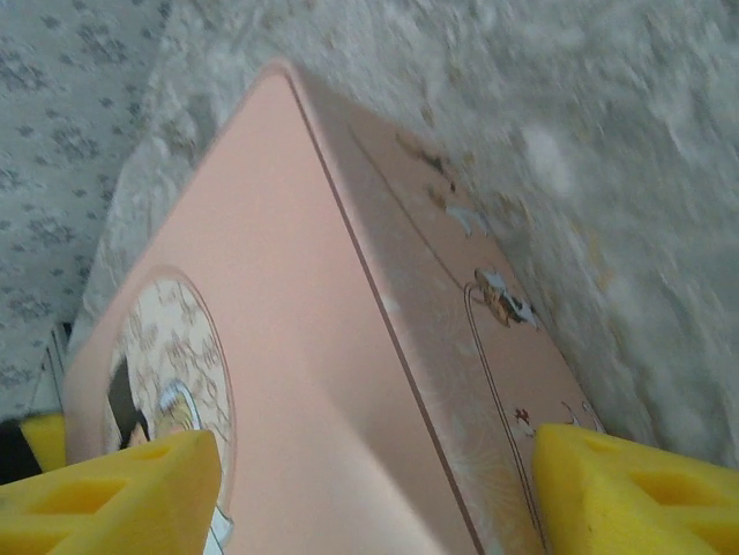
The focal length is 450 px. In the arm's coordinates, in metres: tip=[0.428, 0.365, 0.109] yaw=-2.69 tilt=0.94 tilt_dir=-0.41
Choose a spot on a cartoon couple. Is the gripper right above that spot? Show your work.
Cartoon couple: pixel (176, 411)
Going straight down, the gripper lands at: (380, 448)
Offset right in the image ≈ -0.099 m
Offset up in the image ≈ 0.004 m
Image right, in the arm's axes = (cos(yaw), sin(yaw)) = (cos(-2.69), sin(-2.69)) = (-0.900, -0.436)
Image up, in the arm's axes = (-sin(yaw), cos(yaw)) = (0.436, -0.900)
Move = offset right × image right + offset up × image up = -0.099 × (-0.900, -0.436) + 0.004 × (0.436, -0.900) = (0.091, 0.040) m
Target = tip + move = (0.428, 0.365) + (0.091, 0.040) = (0.519, 0.405) m
Length of the move = √(0.091² + 0.040²) = 0.099 m
Lined up (within 0.02 m)? 0.099 ≥ 0.02, so no
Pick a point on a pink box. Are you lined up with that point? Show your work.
Pink box: pixel (325, 311)
Going straight down, the gripper lands at: (380, 448)
Offset right in the image ≈ -0.016 m
Offset up in the image ≈ 0.030 m
Image right, in the arm's axes = (cos(yaw), sin(yaw)) = (cos(-2.69), sin(-2.69)) = (-0.900, -0.436)
Image up, in the arm's axes = (-sin(yaw), cos(yaw)) = (0.436, -0.900)
Move = offset right × image right + offset up × image up = -0.016 × (-0.900, -0.436) + 0.030 × (0.436, -0.900) = (0.027, -0.020) m
Target = tip + move = (0.428, 0.365) + (0.027, -0.020) = (0.455, 0.345) m
Length of the move = √(0.027² + (-0.020)²) = 0.034 m
Lined up (within 0.02 m)? 0.034 ≥ 0.02, so no
